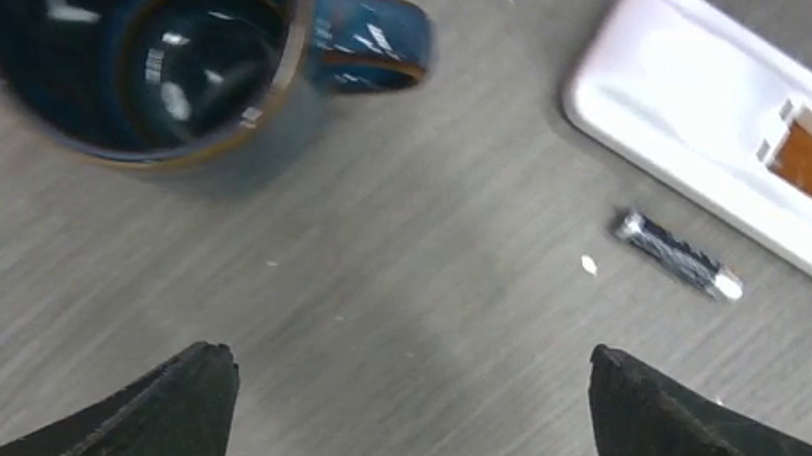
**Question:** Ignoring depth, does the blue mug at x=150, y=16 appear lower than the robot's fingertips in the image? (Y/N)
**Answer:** N.

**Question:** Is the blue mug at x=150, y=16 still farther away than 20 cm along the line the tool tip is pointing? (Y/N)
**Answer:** N

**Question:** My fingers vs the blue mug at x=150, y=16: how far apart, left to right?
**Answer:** 0.066 m to the left or so.

